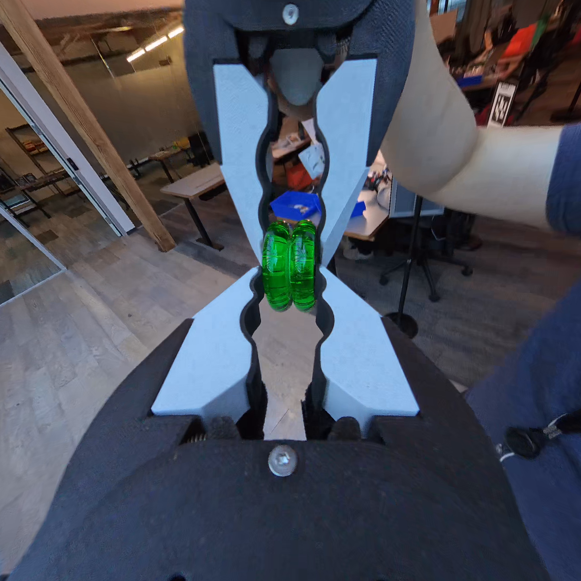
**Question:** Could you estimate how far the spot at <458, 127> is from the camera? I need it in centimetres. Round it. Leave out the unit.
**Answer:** 24

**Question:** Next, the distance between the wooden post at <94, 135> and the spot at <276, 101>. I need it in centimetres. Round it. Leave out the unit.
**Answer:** 329

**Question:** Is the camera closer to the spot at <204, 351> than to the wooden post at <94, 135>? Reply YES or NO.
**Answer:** YES.

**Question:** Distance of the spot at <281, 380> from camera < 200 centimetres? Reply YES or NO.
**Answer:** YES.

